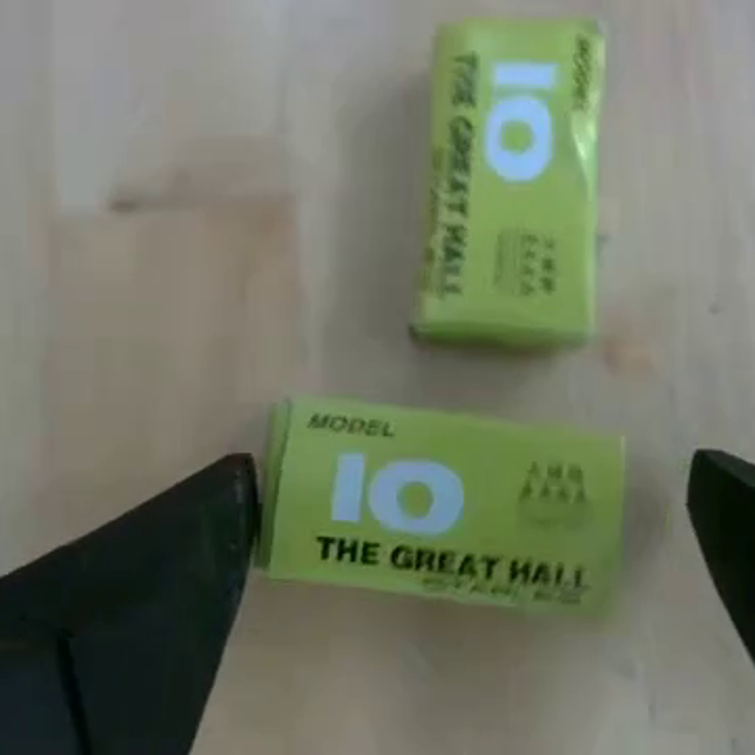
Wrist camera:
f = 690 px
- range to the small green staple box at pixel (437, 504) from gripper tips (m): 0.013
